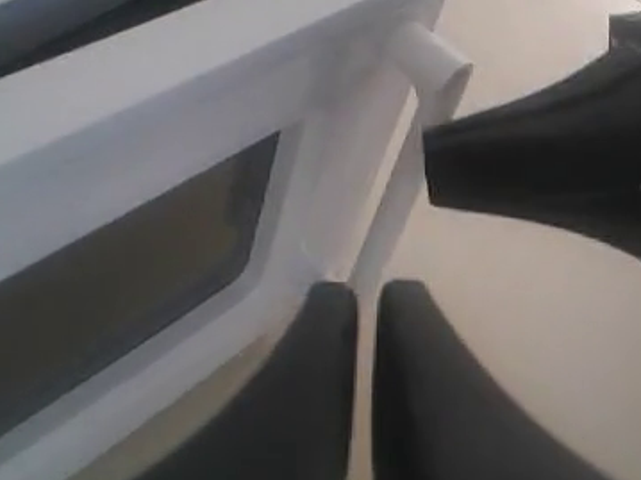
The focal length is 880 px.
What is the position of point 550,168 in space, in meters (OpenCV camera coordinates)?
(0.067, -0.021, 0.253)

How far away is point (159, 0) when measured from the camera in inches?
12.16

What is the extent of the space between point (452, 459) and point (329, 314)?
34 millimetres

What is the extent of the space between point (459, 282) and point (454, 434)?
474 mm

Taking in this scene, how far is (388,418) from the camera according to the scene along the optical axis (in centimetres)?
10.0

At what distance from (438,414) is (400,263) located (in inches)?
18.42

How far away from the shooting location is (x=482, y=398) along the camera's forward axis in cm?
8.6

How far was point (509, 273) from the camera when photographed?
558mm

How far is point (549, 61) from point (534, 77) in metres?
0.027

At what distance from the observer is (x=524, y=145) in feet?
0.829

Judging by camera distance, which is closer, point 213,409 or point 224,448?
point 224,448

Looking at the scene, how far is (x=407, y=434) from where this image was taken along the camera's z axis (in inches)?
3.25

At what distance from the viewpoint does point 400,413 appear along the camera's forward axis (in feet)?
0.294

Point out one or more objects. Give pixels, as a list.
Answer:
- handle (406, 184)

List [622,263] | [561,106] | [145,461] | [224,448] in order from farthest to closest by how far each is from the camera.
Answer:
[622,263] > [145,461] > [561,106] > [224,448]

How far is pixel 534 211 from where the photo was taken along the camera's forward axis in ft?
0.856

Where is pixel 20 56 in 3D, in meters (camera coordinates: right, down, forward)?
(-0.093, -0.057, 0.276)

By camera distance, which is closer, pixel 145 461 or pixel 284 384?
pixel 284 384
